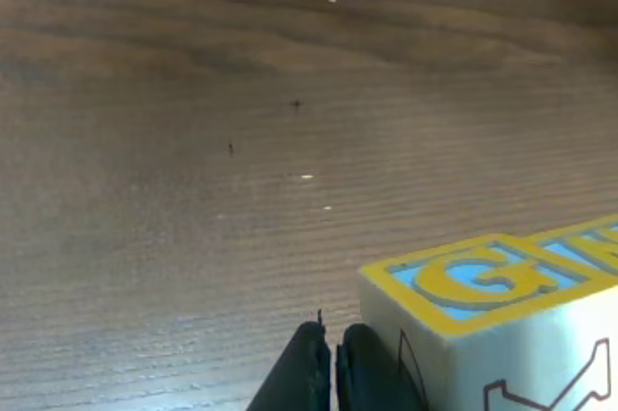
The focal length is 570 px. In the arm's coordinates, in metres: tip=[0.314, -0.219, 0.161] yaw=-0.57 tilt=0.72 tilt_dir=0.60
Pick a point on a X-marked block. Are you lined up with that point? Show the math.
X-marked block: pixel (527, 360)
Going straight down, the gripper lands at: (211, 297)
Gap right in the picture ≈ 0.017 m
Gap up in the picture ≈ 0.003 m
Picture right, in the arm's axes = (cos(yaw), sin(yaw)) = (cos(-0.57), sin(-0.57)) = (0.842, -0.540)
Picture up, in the arm's axes = (-sin(yaw), cos(yaw)) = (0.540, 0.842)
Move = gap right · picture right + gap up · picture up = 0.017 · (0.842, -0.540) + 0.003 · (0.540, 0.842) = (0.016, -0.007) m
Goal = tip + move = (0.314, -0.219) + (0.016, -0.007) = (0.330, -0.226) m
Distance to move = √(0.016² + (-0.007)²) = 0.017 m
Lined up (within 0.02 m)? 0.017 < 0.02, so yes
